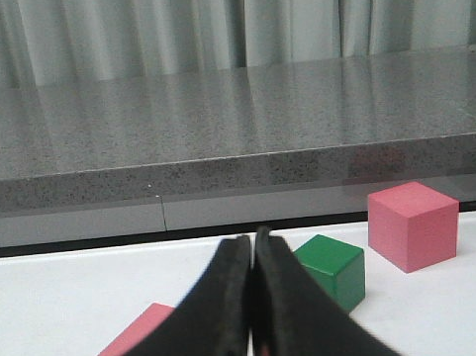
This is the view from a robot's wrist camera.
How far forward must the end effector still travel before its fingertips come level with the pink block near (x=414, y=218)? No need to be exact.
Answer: Approx. 12 inches.
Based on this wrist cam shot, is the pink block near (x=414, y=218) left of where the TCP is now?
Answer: No.
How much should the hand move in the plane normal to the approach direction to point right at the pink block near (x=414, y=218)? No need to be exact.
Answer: 6 inches to the right; 5 inches down.
